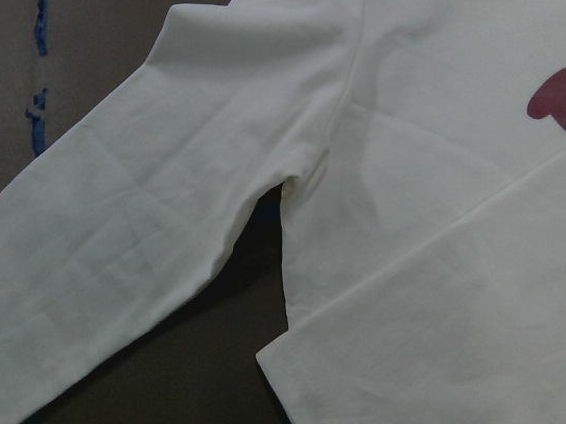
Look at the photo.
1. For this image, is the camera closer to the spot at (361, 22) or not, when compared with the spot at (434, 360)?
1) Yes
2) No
2
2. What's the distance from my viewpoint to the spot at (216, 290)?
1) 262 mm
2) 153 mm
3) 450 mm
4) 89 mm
1
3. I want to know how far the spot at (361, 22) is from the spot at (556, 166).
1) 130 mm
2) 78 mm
1
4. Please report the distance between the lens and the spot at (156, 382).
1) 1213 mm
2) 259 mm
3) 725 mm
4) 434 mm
2
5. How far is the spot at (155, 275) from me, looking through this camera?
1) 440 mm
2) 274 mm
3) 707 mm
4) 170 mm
2
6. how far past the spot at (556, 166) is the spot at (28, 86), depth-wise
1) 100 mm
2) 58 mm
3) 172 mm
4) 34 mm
1
